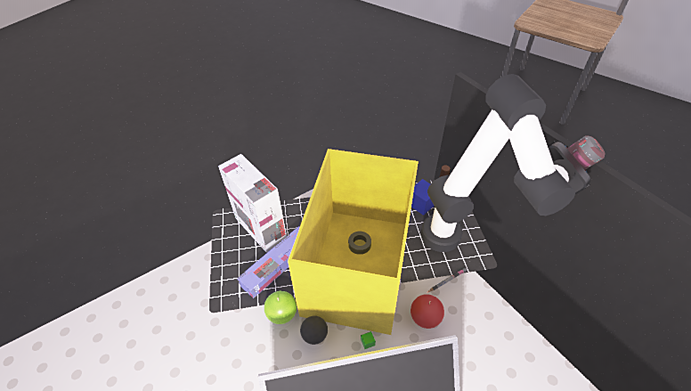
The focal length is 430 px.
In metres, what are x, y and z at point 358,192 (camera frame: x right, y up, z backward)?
(0.031, 0.006, -1.041)

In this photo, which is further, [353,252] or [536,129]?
[353,252]

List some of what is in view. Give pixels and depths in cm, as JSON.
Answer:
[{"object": "box", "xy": [268, 266], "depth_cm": 97.5}, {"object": "block", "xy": [421, 198], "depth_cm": 108.0}]

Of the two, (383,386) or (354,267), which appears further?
(354,267)

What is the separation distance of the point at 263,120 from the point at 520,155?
186.6 centimetres

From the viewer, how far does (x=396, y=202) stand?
1.037 m

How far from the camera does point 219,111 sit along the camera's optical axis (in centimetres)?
250.8

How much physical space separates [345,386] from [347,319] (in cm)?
19.8

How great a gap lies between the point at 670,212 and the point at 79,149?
2.545 meters

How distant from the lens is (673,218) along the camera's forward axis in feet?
2.971

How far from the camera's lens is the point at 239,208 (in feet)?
3.356

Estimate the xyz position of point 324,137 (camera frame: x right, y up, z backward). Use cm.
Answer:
(-11.4, 31.4, -234.5)

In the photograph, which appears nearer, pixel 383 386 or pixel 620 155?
pixel 383 386

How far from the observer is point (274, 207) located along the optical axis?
37.57 inches

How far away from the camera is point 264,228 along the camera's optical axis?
97.3cm

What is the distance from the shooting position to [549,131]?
3.548 feet

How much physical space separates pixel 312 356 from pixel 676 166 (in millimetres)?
2198

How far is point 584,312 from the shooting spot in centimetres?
124.0
